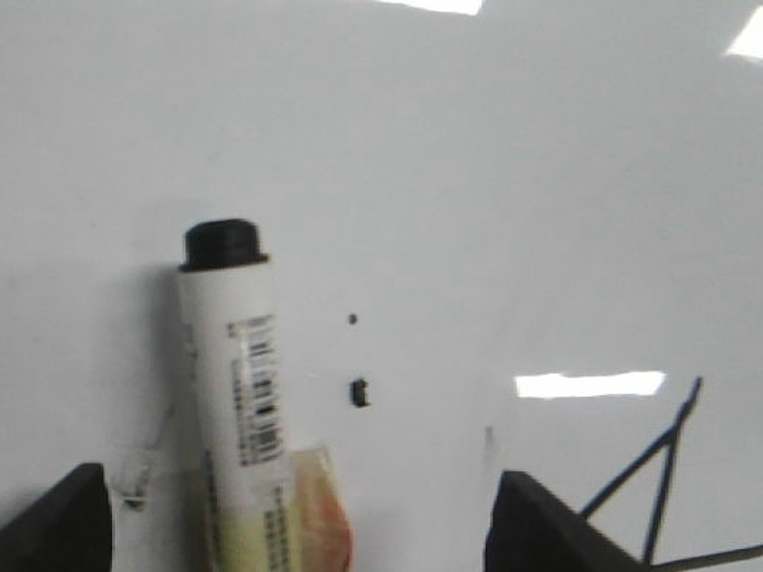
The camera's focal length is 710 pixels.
1. Before approaching the marker at column 224, row 276, how far must I move horizontally and vertically to be lined up (mm)?
Approximately 13 millimetres to the left and 36 millimetres up.
2. i need the depth for the marker at column 224, row 276
[mm]
Roughly 118 millimetres from the viewpoint.
